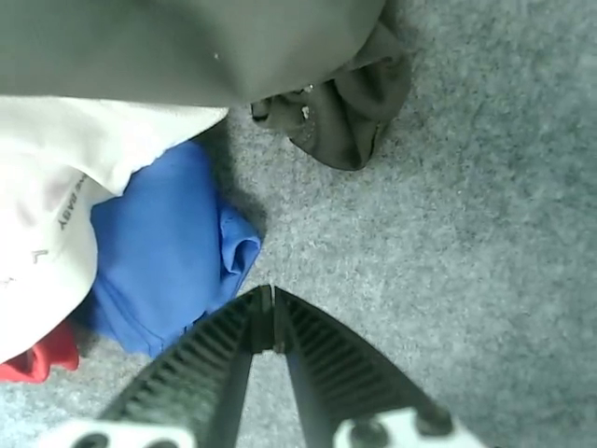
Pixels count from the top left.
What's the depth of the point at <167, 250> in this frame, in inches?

It's about 6.3 in away.

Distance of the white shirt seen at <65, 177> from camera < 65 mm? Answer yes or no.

no

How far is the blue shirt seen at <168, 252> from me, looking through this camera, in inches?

Its depth is about 6.3 in.

